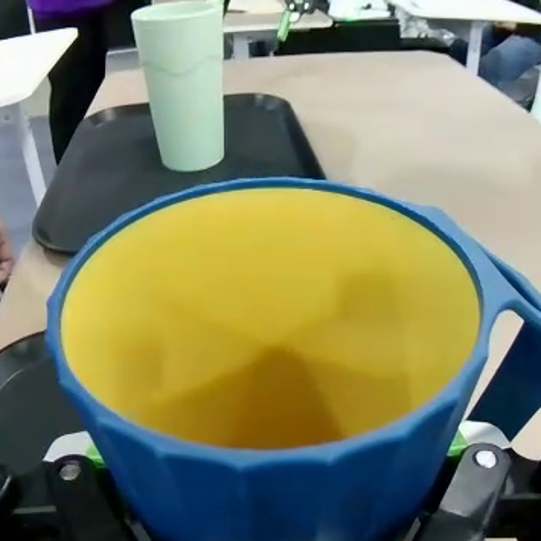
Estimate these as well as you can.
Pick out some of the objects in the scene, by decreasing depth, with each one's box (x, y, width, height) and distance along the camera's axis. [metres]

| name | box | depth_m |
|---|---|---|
| black tray | [32, 94, 293, 160] | 0.552 |
| light green cup | [131, 2, 93, 170] | 0.465 |

